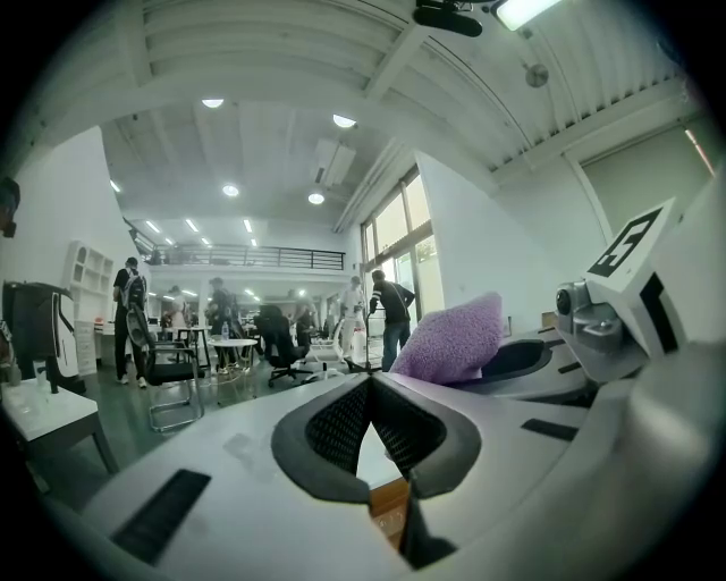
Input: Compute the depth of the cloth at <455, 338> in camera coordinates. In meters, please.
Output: Around 0.096 m.
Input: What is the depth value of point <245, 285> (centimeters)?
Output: I'd estimate 489.3 cm.
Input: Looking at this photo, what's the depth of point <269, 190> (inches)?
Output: Point <269, 190> sits about 173.8 in away.
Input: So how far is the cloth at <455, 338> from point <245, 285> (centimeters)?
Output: It's about 625.4 cm.
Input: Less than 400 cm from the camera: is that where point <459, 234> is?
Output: yes
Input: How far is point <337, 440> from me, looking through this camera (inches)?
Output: About 2.6 in.
